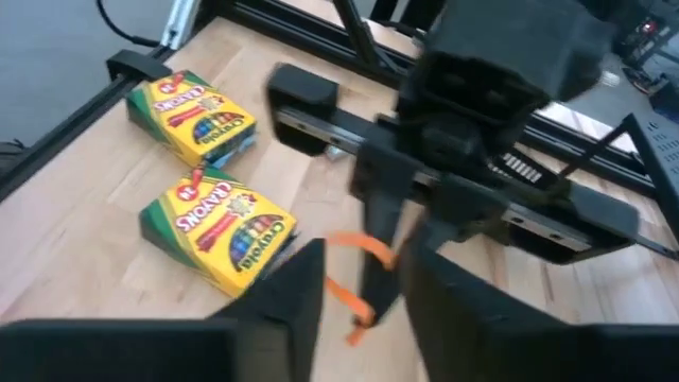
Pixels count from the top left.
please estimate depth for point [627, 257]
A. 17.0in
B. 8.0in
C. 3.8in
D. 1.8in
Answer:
A
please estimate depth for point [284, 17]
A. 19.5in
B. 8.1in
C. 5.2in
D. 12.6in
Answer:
A
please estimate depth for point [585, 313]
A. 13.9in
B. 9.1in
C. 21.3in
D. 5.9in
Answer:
A
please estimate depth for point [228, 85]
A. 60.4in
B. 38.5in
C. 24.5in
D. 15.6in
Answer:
D
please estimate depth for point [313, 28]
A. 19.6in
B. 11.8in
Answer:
A
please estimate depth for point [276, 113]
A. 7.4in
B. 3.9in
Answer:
A
